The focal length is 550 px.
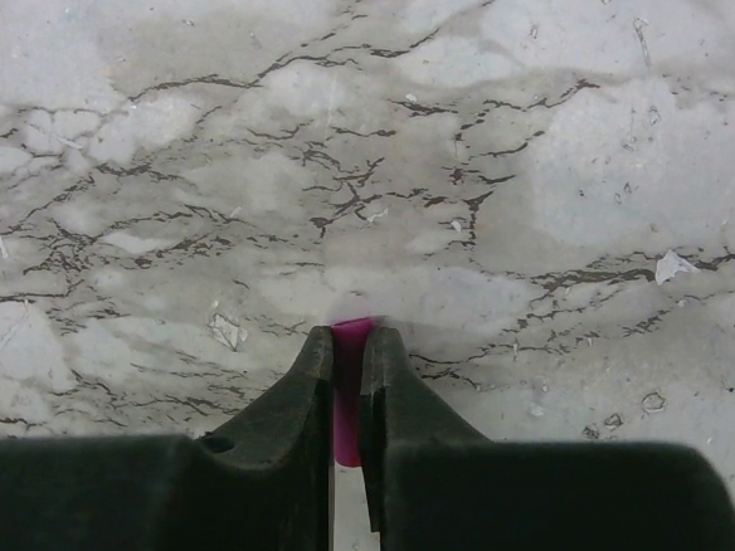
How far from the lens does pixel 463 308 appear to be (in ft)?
0.488

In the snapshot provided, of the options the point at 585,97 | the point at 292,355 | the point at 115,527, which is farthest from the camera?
the point at 292,355

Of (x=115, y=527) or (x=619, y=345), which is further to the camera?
(x=619, y=345)

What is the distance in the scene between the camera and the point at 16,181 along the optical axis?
0.161 metres

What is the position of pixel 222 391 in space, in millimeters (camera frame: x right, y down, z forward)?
(-43, 35, 164)

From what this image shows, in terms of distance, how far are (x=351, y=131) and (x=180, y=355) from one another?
0.272 feet

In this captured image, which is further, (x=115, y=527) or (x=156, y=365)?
(x=156, y=365)

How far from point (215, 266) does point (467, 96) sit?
83 mm

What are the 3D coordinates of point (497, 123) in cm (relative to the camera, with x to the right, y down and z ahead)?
(3.3, -3.9, 13.8)

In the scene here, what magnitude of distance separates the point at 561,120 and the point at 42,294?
0.516 ft

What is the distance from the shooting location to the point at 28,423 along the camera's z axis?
0.176 metres

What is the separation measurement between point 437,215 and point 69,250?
10.8 cm

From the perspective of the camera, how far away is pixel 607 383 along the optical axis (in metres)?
0.147

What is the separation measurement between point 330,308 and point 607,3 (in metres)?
0.105

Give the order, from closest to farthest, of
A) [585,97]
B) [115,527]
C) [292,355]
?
[115,527], [585,97], [292,355]

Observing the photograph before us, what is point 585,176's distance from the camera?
0.138 m

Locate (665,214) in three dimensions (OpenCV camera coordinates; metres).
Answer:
(0.076, -0.016, 0.137)

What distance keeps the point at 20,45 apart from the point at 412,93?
110mm

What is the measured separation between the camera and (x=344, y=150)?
0.145m

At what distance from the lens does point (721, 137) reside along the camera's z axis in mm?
131

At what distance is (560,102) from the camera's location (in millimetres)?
135

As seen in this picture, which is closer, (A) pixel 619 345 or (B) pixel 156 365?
(A) pixel 619 345

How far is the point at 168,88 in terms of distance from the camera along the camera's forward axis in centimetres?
14.9
